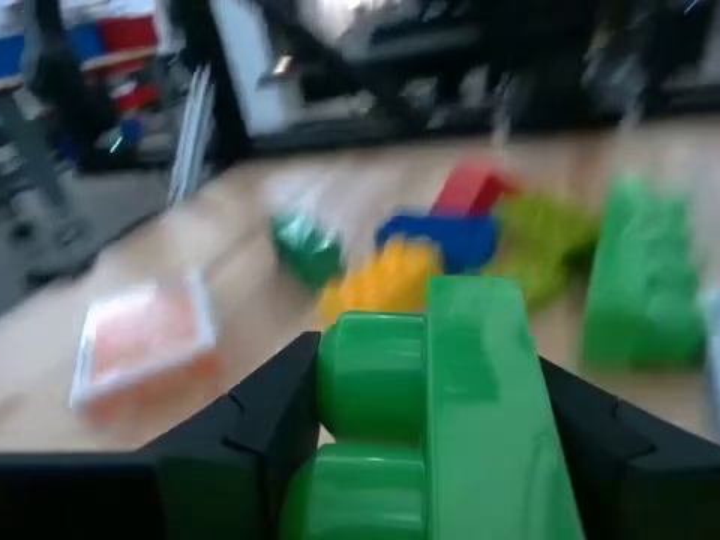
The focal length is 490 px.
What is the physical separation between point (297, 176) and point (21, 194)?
124.03 inches

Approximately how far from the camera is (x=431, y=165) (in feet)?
1.44

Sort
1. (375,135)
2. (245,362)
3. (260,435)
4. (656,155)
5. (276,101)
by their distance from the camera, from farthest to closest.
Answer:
(276,101), (375,135), (656,155), (245,362), (260,435)

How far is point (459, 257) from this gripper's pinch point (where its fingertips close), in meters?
0.15

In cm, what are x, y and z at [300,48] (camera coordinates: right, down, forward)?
(-5.9, -21.9, 48.4)

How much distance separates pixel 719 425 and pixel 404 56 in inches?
27.85

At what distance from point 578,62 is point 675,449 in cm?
44.4

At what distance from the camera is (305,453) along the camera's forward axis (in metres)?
0.08

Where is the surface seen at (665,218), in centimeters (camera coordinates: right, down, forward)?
(13.6, -2.3, 21.7)

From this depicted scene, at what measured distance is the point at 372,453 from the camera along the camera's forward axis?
74mm

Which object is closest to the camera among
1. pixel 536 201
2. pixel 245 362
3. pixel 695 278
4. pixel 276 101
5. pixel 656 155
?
pixel 695 278

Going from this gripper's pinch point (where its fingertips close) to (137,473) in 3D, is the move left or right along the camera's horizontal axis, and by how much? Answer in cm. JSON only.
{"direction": "left", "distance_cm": 2.7}

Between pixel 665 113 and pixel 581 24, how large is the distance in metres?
0.10

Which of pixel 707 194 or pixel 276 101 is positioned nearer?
pixel 707 194

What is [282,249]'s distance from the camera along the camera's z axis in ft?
0.99

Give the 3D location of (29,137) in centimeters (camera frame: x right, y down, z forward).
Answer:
(-184.0, -73.8, 270.6)

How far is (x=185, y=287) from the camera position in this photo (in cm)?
28.0

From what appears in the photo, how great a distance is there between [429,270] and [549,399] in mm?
170

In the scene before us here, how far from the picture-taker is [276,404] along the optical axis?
7.2cm

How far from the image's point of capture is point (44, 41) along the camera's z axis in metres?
0.58

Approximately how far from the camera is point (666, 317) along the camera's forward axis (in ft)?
0.55

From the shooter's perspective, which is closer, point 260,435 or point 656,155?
point 260,435

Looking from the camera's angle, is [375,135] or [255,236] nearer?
[255,236]

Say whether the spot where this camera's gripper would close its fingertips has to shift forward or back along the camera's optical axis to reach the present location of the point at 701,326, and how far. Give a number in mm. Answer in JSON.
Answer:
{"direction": "forward", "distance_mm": 59}

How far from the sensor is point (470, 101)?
20.65 inches

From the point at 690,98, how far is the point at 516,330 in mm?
430

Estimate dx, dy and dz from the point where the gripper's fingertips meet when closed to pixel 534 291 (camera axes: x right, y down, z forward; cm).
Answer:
(6.9, -0.9, 11.5)
